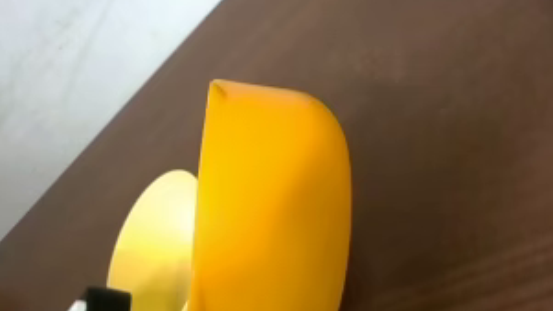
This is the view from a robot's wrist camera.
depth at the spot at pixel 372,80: 41 centimetres
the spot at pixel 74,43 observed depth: 66 centimetres
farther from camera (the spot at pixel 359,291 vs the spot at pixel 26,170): the spot at pixel 26,170
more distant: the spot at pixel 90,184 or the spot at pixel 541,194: the spot at pixel 90,184
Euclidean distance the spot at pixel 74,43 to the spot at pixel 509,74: 49 centimetres
